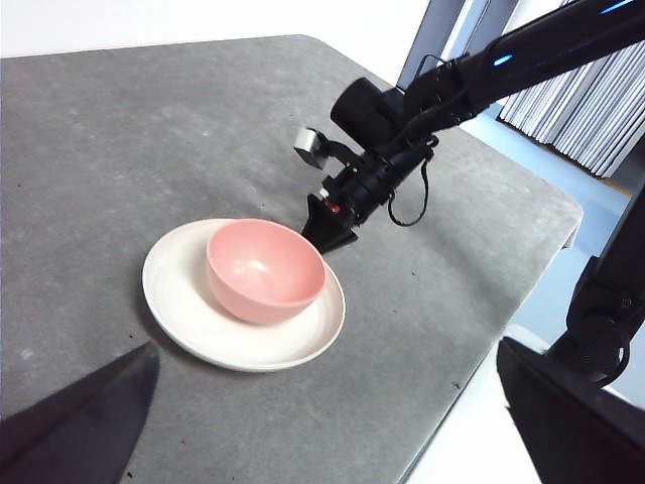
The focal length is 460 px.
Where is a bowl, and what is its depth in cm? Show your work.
Position in the image: (267, 272)
Edge pixels: (207, 271), (326, 271)
Apparent span = 326 − 207 = 119 px
True span ≈ 11.8 cm
Depth = focal length × true span / apparent span = 460 × 11.8 / 119 = 45.6 cm
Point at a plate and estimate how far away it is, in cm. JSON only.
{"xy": [182, 303], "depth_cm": 45.4}
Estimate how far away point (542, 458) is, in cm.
10.1
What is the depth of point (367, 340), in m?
0.497
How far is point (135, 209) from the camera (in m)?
0.539
